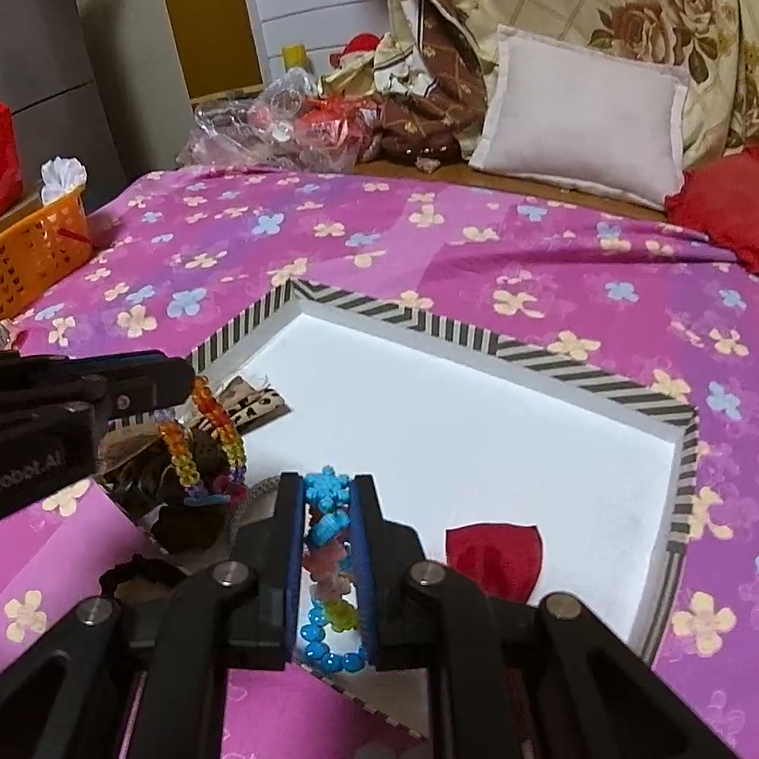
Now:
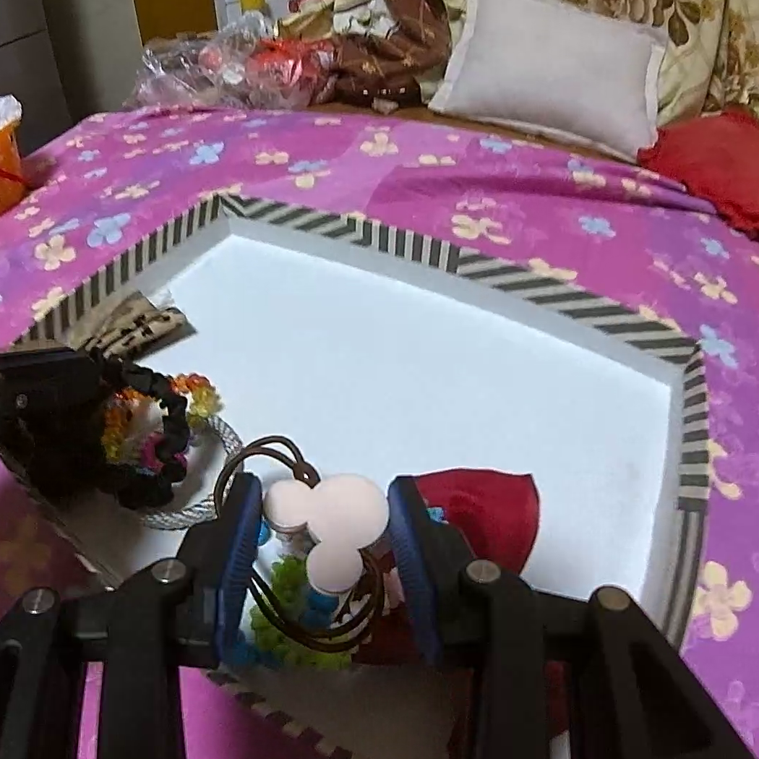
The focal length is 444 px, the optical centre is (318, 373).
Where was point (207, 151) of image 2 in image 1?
[268, 221]
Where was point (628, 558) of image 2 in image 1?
[623, 592]
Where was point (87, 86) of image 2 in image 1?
[137, 138]
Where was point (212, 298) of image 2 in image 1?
[290, 376]
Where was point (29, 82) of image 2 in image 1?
[81, 134]
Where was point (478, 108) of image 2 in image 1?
[515, 165]
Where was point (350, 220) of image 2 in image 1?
[407, 309]
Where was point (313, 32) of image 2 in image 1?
[355, 88]
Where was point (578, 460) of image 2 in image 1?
[590, 511]
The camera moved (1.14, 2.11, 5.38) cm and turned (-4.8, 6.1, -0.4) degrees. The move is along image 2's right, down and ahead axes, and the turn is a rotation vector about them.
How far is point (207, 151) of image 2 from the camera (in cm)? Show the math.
Match in image 1: (268, 221)
Lens distortion: too large to triangulate
Depth by eye ≈ 47.3 cm
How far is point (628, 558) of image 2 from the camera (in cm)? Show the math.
Match in image 1: (623, 592)
Lens distortion: too large to triangulate
Depth by eye ≈ 13.6 cm
